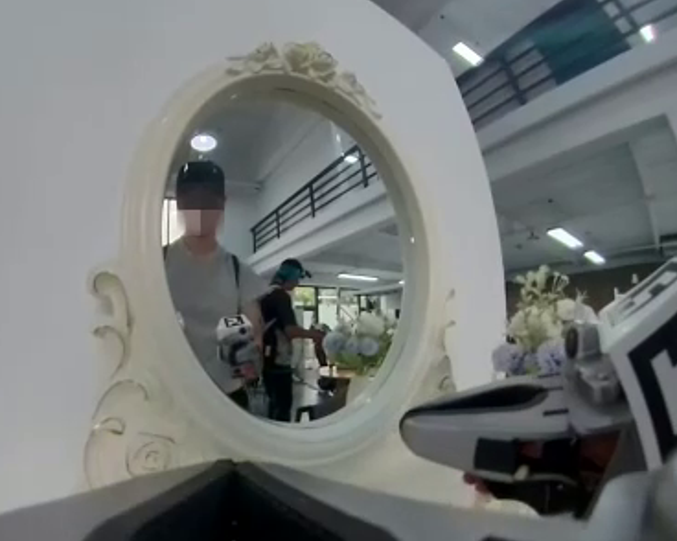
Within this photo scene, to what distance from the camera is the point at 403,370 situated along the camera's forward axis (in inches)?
19.08

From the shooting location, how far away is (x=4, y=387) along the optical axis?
0.505ft

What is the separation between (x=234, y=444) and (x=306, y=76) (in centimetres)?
58.6

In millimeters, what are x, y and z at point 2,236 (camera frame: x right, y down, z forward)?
(-398, -70, 184)

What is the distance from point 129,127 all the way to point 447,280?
600mm

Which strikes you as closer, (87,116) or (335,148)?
(87,116)

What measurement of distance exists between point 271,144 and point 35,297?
414 mm

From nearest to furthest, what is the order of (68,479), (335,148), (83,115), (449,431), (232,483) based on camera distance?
1. (232,483)
2. (449,431)
3. (68,479)
4. (83,115)
5. (335,148)

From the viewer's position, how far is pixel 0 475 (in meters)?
0.121

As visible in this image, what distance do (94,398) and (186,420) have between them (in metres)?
0.114

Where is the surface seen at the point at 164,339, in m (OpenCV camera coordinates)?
(-0.186, 0.072, 0.254)

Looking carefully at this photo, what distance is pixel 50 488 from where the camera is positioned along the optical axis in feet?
0.503

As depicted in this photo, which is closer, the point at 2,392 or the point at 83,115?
the point at 2,392

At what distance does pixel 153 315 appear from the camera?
0.252m

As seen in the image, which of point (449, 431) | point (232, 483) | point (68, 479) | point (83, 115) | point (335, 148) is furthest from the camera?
point (335, 148)

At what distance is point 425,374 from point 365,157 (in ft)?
1.361

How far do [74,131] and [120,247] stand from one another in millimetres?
199

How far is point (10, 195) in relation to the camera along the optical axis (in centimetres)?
19.5

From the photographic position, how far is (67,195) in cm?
23.7

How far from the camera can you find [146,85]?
0.301 meters

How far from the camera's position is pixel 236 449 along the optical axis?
28.0 cm

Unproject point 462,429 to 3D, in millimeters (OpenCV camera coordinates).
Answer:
(74, 82, 142)

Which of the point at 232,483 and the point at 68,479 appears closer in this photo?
the point at 232,483
